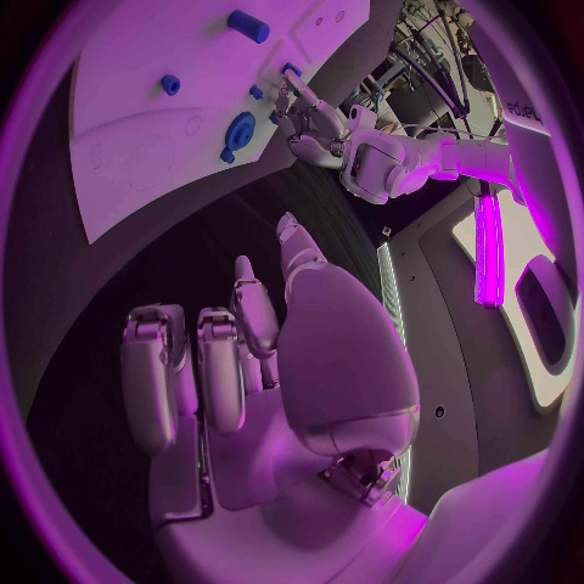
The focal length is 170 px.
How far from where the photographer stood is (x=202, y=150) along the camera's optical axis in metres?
0.190

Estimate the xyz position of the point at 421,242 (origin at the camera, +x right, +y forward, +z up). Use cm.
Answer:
(189.2, 182.1, 55.7)

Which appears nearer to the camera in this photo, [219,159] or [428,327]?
[219,159]

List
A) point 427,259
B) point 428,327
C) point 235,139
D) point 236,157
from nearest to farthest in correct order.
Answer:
point 235,139 → point 236,157 → point 428,327 → point 427,259

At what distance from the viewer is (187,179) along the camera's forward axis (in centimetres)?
21.0

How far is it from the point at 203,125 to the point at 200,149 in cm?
3.4

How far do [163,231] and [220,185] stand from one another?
0.513ft

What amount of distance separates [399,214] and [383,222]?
0.306 metres

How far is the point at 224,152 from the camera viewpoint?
0.764 feet

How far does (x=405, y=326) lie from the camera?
146.3cm

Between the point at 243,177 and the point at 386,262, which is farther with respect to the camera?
the point at 386,262

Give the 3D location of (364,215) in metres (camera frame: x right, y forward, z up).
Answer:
(1.253, 2.401, 0.994)

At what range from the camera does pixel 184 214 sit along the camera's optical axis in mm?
278

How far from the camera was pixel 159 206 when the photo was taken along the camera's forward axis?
0.198m

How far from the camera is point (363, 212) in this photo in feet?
7.817

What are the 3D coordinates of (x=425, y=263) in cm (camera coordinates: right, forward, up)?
(172.8, 162.0, 28.7)

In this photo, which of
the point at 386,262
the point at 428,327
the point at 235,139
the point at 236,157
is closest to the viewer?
the point at 235,139

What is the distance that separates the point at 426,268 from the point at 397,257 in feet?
1.888

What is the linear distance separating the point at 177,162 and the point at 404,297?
2.162 meters

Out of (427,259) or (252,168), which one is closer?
(252,168)

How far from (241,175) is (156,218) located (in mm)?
252

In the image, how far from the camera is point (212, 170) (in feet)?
0.829

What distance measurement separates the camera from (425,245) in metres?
1.752
